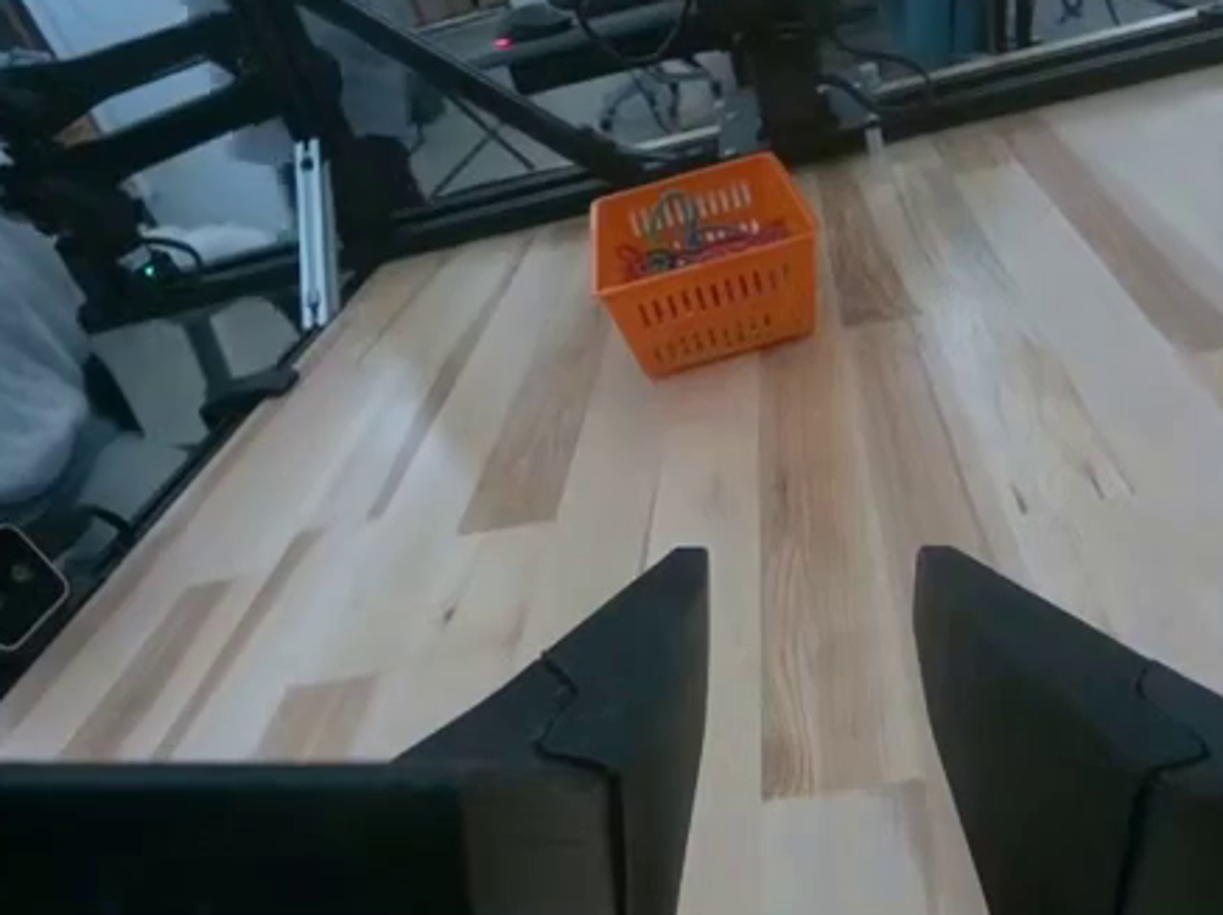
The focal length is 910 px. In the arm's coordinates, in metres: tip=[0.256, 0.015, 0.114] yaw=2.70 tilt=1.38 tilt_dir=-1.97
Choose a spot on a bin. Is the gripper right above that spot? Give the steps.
Bin: at (720, 303)
Spot straight below the gripper: below the image
Offset right in the image: about -0.039 m
Offset up in the image: about 0.318 m
Image right, in the arm's axes = (cos(yaw), sin(yaw)) = (cos(2.70), sin(2.70)) = (-0.904, 0.427)
Image up, in the arm's axes = (-sin(yaw), cos(yaw)) = (-0.427, -0.904)
Move = offset right * image right + offset up * image up = -0.039 * (-0.904, 0.427) + 0.318 * (-0.427, -0.904) = (-0.101, -0.304) m
Goal = tip + move = (0.256, 0.015) + (-0.101, -0.304) = (0.155, -0.289) m
Length of the move = sqrt((-0.101)^2 + (-0.304)^2) = 0.320 m
Lined up (within 0.02 m)? 0.320 >= 0.02, so no
